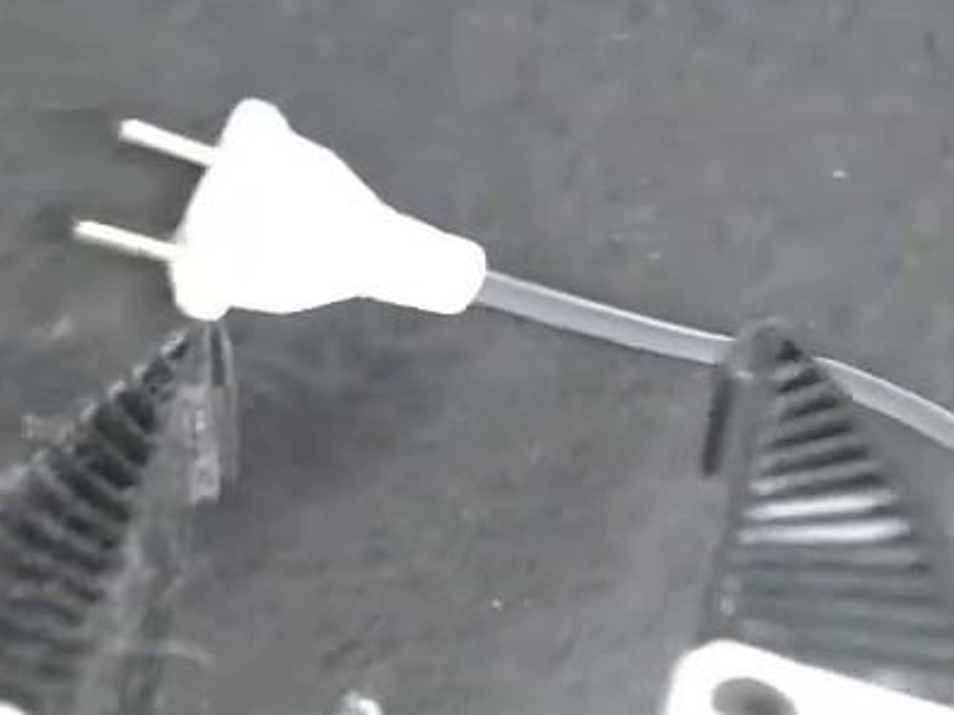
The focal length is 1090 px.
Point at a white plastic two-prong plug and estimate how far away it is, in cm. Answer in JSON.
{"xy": [286, 235], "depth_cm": 12.7}
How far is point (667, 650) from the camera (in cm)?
20.2
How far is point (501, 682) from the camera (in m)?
0.191
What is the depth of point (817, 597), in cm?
8.4
